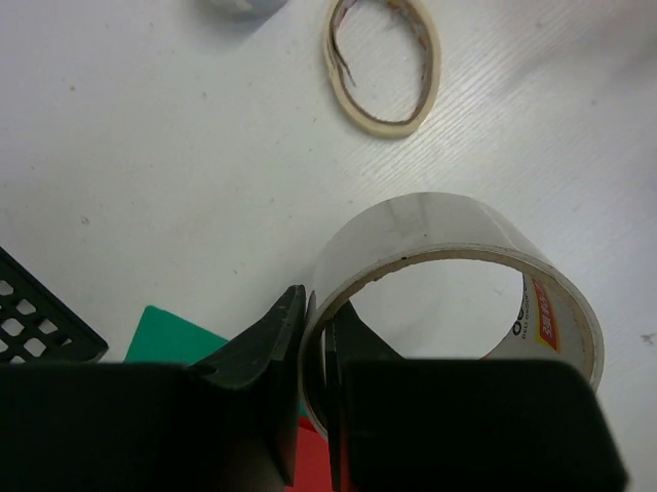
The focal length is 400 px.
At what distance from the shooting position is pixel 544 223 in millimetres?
277

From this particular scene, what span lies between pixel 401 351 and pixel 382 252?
8.21 inches

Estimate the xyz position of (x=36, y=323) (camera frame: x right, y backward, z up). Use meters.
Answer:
(-0.215, -0.288, -0.052)

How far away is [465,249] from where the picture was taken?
0.099 metres

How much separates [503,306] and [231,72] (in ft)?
0.842

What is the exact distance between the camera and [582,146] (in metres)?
0.270

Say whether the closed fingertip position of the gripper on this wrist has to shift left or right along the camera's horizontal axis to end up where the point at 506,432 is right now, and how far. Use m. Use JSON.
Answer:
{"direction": "right", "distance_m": 0.019}

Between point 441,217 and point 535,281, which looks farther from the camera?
point 535,281

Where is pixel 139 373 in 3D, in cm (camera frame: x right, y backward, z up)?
(-1.6, -3.4, -1.0)

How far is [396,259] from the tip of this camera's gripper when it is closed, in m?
0.056

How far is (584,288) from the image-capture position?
27.9cm

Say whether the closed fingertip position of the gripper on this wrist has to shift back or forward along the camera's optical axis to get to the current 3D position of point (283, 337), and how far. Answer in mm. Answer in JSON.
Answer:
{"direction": "back", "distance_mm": 55}

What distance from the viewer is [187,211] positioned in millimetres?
298

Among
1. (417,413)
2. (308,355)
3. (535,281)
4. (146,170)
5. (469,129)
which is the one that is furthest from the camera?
(146,170)

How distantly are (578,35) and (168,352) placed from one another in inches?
14.50

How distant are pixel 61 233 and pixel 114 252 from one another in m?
0.046

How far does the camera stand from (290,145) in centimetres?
28.6

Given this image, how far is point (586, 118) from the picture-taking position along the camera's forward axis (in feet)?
0.880

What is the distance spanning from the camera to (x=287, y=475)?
9.3 centimetres

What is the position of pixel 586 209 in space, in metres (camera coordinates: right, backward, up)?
(0.176, -0.274, 0.029)

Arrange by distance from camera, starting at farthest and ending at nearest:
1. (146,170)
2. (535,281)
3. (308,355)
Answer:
(146,170) → (535,281) → (308,355)

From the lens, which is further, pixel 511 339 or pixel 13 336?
pixel 13 336

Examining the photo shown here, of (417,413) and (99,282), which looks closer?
(417,413)

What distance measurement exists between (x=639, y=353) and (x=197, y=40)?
15.15 inches

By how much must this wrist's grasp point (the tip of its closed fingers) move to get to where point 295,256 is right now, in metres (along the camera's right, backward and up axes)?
(-0.021, -0.145, 0.012)

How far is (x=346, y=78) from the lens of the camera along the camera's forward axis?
0.279m

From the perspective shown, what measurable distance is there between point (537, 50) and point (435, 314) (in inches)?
7.58
